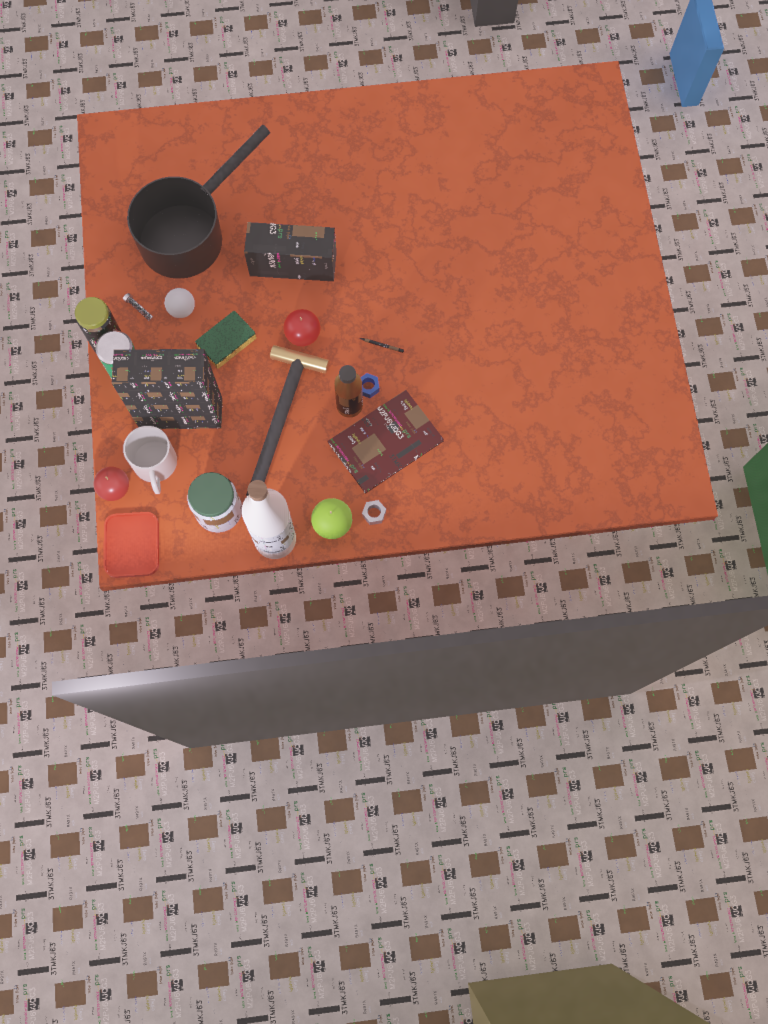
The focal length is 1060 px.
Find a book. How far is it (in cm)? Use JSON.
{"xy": [385, 441], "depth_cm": 197.0}
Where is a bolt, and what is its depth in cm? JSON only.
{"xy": [137, 306], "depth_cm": 204.1}
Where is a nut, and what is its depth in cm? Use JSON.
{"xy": [372, 380], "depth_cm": 200.1}
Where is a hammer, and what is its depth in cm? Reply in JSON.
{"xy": [285, 402], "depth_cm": 197.5}
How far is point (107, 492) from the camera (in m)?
1.897
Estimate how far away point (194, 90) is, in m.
3.292
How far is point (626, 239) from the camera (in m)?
2.104
